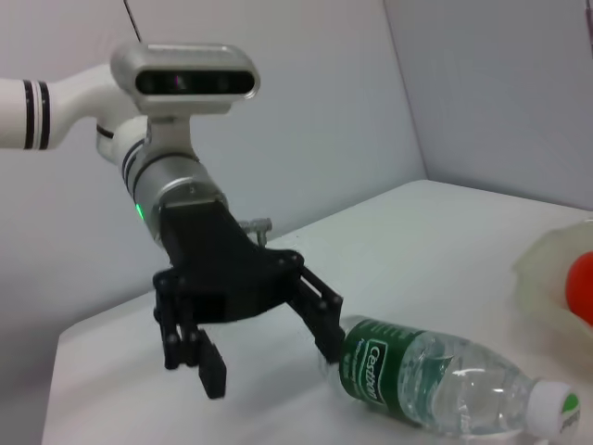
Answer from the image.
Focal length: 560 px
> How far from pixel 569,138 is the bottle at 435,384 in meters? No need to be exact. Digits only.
0.37
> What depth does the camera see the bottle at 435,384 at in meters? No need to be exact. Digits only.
0.35
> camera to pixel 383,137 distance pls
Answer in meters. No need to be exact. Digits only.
0.90
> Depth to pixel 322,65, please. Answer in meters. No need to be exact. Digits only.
0.84
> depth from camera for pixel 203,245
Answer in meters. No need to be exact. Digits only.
0.33
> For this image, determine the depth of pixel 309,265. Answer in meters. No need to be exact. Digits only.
0.72
